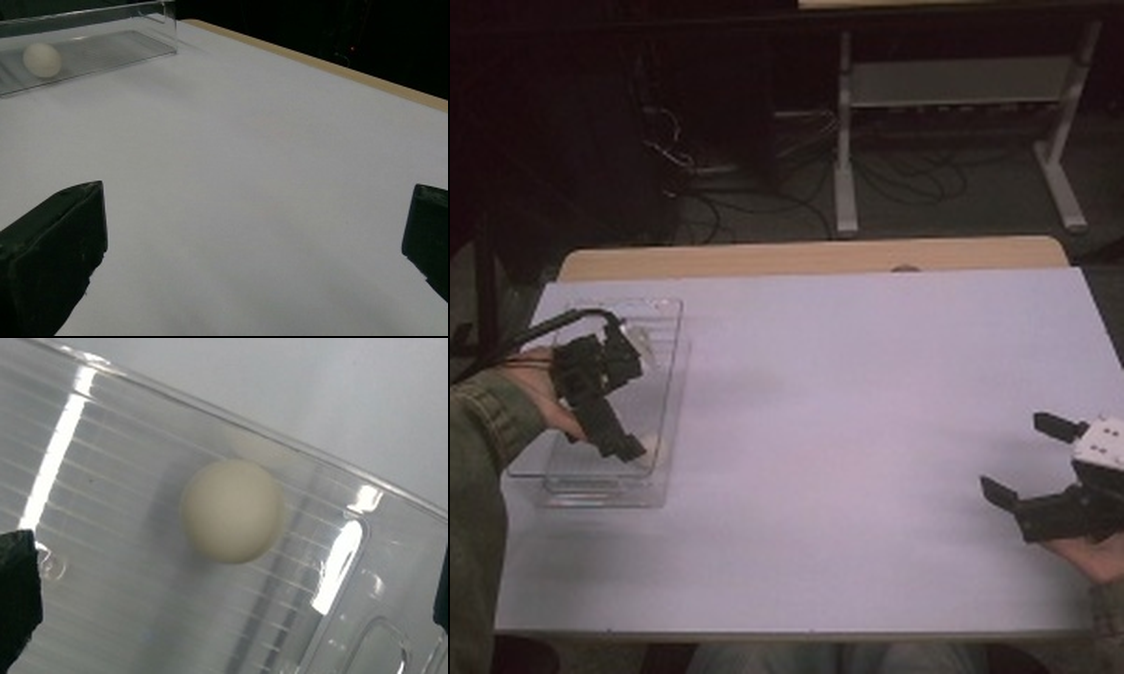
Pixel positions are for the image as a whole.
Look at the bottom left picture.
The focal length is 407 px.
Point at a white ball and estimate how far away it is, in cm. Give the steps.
Pixel: (232, 510)
Endpoints: (234, 460), (234, 563)
Size in the image = 563 - 460 = 103 px
Actual size ~ 3.9 cm
Depth = focal length * actual size / size in the image = 407 * 3.9 / 103 = 15.4 cm
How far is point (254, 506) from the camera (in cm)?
14.3
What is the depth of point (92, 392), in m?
0.181
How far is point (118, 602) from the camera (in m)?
0.192
